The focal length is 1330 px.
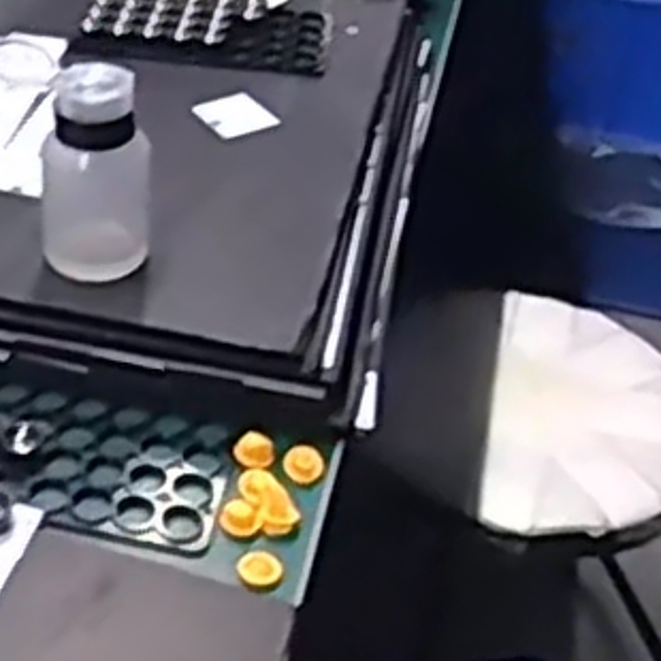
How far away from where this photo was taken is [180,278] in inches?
30.19

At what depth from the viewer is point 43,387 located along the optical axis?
0.748m

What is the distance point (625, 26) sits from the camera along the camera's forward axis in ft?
5.679

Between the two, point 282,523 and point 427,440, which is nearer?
point 282,523

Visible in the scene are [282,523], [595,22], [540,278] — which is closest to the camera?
[282,523]

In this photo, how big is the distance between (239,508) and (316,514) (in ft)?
0.136

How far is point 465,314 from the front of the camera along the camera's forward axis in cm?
132.7

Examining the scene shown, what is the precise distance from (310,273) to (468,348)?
1.878 feet

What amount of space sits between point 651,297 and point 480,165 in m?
0.300

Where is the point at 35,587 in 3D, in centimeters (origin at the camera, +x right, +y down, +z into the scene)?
(-14.2, 12.2, 64.8)

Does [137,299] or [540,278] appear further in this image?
[540,278]

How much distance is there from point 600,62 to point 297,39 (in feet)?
2.936

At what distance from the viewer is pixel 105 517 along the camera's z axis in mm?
688

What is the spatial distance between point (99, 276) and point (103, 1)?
0.323 m

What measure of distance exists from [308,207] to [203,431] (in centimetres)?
16.9

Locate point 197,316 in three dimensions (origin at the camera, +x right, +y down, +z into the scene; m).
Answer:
(-0.074, -0.008, 0.741)

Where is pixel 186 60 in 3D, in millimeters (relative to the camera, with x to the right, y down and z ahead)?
(-102, -193, 939)

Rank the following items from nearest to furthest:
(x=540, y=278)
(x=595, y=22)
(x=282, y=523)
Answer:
(x=282, y=523)
(x=595, y=22)
(x=540, y=278)

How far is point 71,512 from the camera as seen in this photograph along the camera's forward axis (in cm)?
68.6

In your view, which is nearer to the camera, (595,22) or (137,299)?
(137,299)

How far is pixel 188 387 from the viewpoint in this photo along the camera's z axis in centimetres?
74.6

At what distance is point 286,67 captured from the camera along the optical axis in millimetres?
955

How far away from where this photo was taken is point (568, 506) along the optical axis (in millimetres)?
1125
